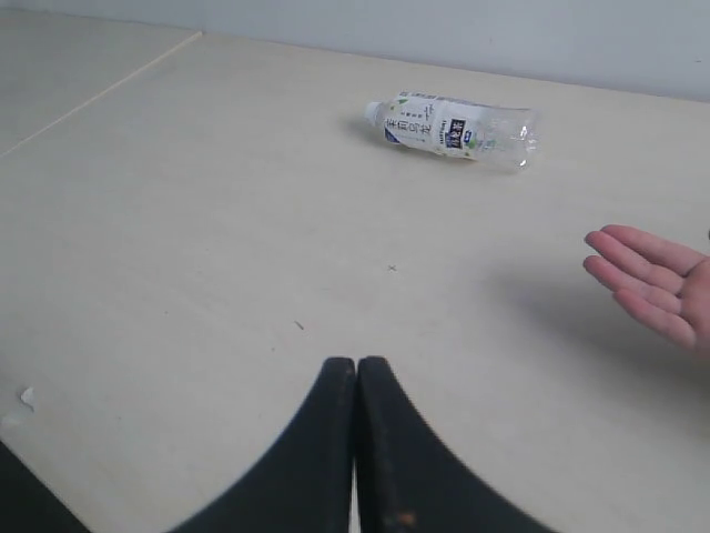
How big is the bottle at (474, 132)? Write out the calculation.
Actual size ≈ 20.4 cm
Opposite edges: (365, 116), (536, 141)
Apparent size = √((536 − 365)² + (141 − 116)²) = 173 px
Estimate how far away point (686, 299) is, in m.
0.34
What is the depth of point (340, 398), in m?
0.10
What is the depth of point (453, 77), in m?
0.76
